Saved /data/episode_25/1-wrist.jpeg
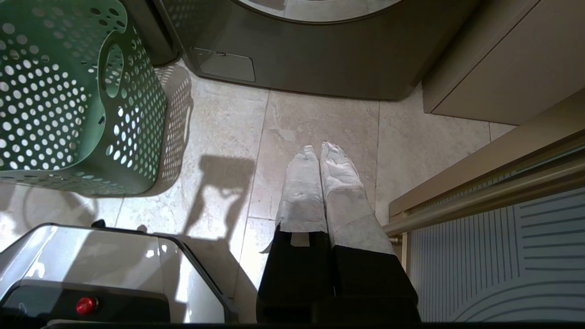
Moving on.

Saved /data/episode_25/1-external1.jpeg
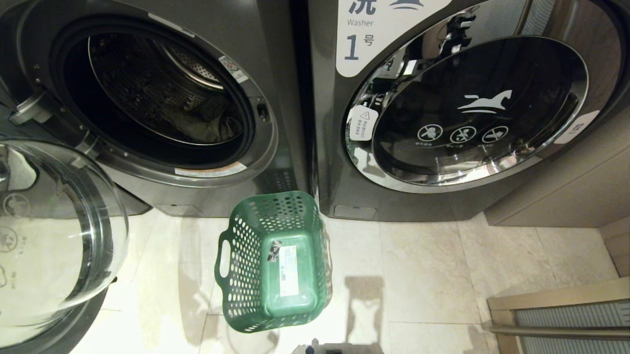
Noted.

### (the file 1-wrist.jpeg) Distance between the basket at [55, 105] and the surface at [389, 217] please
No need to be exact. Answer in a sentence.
The segment joining the basket at [55, 105] and the surface at [389, 217] has a length of 35 inches.

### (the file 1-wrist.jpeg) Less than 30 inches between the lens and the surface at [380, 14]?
yes

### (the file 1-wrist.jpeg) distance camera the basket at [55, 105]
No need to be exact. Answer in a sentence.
Looking through the camera, the basket at [55, 105] is about 28 inches away.

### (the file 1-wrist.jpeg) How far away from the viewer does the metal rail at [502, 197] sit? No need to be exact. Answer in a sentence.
The picture puts the metal rail at [502, 197] at a depth of 11 inches.

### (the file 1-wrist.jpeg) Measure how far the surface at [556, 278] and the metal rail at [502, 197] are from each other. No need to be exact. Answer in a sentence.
Going straight from the surface at [556, 278] to the metal rail at [502, 197] covers 4 inches.

